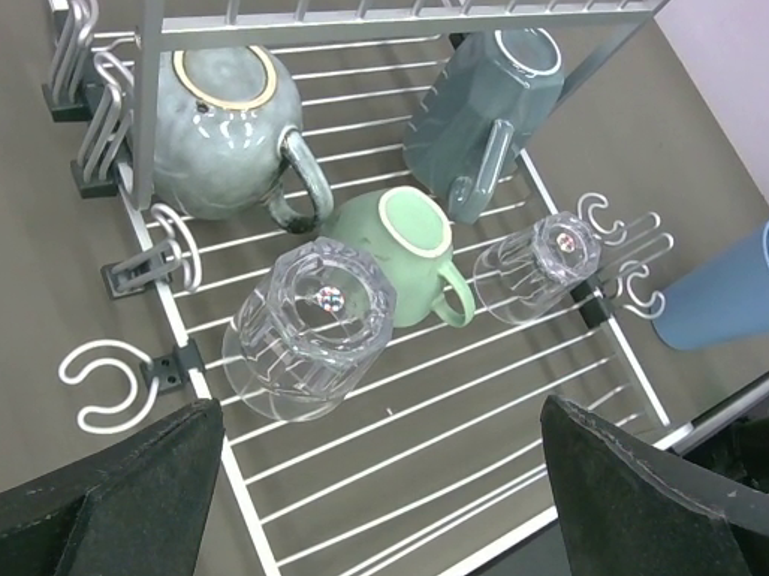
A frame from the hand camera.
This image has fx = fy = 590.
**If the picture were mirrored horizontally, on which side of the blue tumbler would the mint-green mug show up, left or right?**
Right.

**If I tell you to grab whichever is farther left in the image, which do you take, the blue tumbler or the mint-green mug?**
The mint-green mug.

